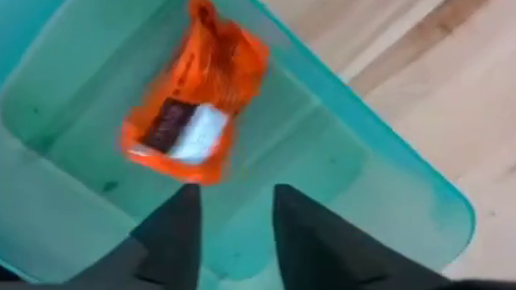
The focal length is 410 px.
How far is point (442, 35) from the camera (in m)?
0.195
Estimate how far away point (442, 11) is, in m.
0.191
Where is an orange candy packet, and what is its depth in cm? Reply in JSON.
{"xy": [178, 135], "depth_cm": 16.2}
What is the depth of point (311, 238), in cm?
7.7
